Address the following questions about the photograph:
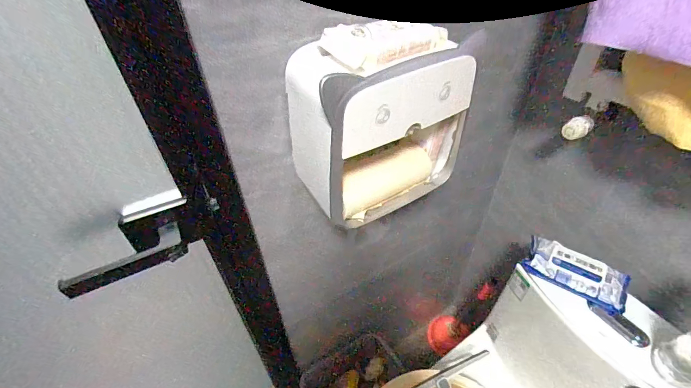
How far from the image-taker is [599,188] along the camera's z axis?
0.773 metres

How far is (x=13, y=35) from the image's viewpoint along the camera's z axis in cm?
25.4

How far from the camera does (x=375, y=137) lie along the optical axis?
386 mm

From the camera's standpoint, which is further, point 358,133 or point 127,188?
point 127,188

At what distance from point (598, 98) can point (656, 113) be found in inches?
5.87

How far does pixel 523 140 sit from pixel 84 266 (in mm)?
906

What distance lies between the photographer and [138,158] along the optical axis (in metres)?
0.421

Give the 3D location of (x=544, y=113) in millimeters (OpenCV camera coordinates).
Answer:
(474, -193, 817)

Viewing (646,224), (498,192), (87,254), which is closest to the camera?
(87,254)

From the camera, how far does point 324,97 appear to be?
32.8 cm

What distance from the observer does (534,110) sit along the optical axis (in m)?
0.827

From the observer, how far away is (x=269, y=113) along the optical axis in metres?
0.459

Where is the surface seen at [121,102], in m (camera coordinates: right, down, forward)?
(-0.250, -0.102, 0.381)

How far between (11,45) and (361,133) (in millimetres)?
292

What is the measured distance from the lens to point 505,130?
2.896ft

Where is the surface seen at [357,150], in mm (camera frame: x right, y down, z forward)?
(14, -49, 386)

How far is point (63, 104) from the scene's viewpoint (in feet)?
0.989

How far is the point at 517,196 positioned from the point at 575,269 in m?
0.258

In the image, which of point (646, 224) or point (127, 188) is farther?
point (646, 224)

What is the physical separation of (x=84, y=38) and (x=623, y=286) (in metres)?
0.936

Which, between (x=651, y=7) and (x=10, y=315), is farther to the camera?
(x=651, y=7)

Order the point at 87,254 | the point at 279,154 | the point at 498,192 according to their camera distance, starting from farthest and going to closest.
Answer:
the point at 498,192, the point at 279,154, the point at 87,254

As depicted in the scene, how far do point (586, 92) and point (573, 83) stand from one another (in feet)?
0.091
